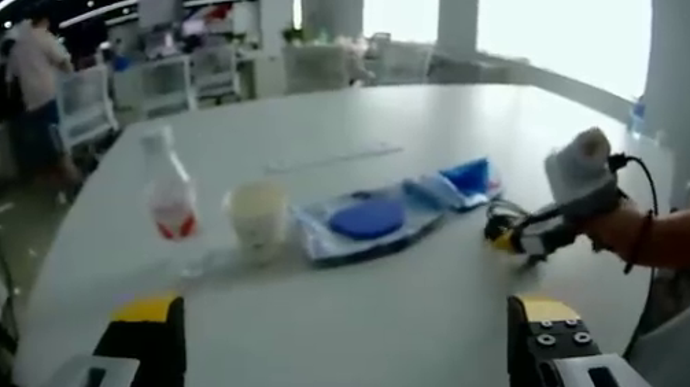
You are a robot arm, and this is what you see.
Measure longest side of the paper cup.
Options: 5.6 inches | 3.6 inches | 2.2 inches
3.6 inches
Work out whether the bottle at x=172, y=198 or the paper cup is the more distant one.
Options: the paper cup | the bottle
the paper cup
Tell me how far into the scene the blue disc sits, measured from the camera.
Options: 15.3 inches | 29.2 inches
15.3 inches
